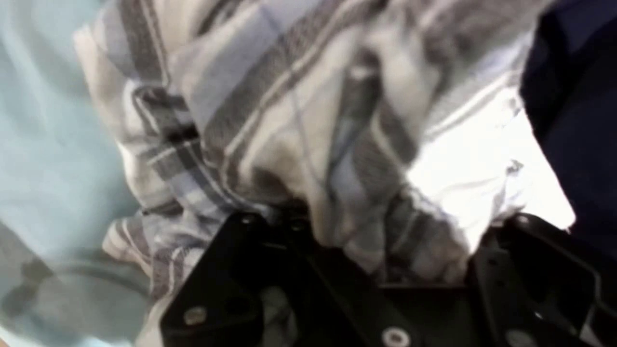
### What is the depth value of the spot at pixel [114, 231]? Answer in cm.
19.5 centimetres

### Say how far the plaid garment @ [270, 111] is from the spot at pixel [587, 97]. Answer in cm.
13.7 centimetres

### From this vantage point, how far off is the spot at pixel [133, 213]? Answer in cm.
20.0 centimetres

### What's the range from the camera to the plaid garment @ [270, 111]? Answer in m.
0.103 metres

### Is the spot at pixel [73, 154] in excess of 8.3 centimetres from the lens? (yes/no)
yes

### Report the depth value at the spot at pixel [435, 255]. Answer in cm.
10.3 centimetres

